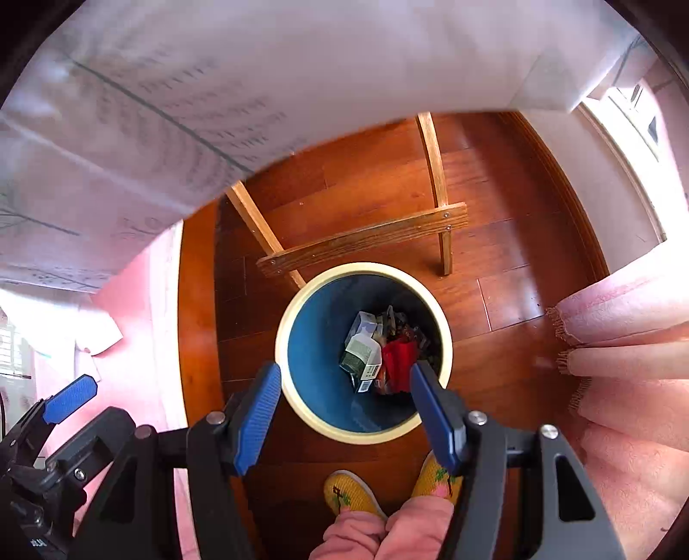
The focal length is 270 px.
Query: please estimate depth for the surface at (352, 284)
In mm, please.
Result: Approx. 391mm
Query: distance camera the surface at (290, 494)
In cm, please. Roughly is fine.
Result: Approx. 56cm
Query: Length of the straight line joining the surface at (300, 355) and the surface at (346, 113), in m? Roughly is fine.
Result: Approx. 0.37m
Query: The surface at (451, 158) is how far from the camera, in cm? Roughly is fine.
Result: Approx. 60cm
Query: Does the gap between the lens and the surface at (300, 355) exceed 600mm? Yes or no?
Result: No
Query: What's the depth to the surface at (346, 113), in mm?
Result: Approx. 76mm
